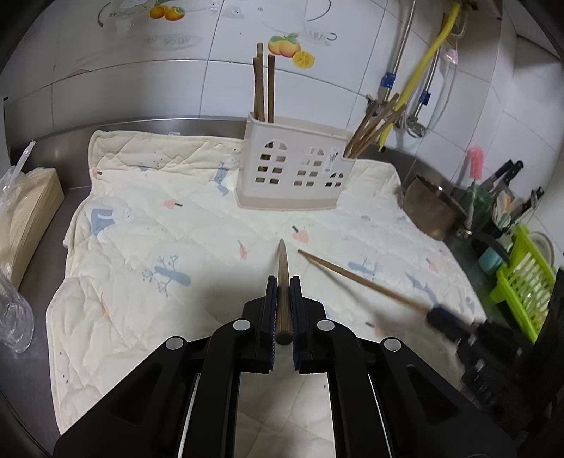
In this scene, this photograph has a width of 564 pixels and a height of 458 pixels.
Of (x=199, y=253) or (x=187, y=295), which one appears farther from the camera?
(x=199, y=253)

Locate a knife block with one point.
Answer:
(500, 197)

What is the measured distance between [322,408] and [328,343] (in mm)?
152

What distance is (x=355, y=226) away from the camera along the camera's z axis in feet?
1.263

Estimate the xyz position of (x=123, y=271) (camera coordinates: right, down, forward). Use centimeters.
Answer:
(-18.6, 5.1, 19.8)

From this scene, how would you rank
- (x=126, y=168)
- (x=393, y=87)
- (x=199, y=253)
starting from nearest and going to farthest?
(x=199, y=253) → (x=126, y=168) → (x=393, y=87)

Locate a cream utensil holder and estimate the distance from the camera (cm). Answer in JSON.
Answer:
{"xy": [293, 169], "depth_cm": 32.1}

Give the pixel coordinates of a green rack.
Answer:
[525, 282]

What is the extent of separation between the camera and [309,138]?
28.9cm

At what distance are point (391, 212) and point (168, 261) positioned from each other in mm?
464

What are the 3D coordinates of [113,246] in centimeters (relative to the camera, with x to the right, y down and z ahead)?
(-21.9, 2.5, 21.5)

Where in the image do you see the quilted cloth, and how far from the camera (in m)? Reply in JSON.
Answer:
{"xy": [159, 229], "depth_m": 0.261}

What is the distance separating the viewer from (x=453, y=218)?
14.98 inches

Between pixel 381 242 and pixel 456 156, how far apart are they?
0.432 meters

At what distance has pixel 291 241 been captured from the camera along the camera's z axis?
0.313 metres

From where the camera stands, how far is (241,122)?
35.9 centimetres

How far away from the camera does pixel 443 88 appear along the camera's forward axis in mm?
441

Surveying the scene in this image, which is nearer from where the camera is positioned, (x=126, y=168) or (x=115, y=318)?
(x=115, y=318)

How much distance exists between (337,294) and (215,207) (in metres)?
0.220

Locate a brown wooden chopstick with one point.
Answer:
[282, 261]

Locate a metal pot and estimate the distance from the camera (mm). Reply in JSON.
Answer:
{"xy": [430, 208], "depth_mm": 407}

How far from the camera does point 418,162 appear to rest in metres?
0.582

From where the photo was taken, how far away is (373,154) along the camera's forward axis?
520 mm
